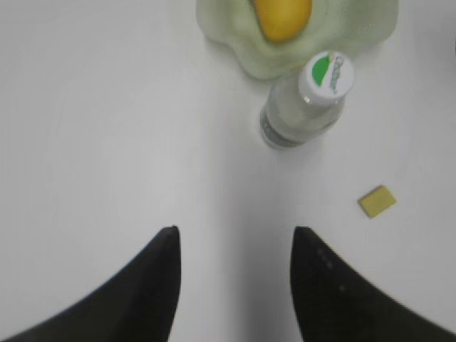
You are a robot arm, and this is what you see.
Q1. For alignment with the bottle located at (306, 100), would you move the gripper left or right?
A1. right

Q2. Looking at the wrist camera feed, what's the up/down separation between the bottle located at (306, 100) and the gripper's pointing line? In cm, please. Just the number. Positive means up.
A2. +2.4

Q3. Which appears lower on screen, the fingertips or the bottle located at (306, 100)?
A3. The fingertips

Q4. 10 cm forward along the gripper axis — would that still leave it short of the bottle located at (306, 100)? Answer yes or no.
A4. Yes

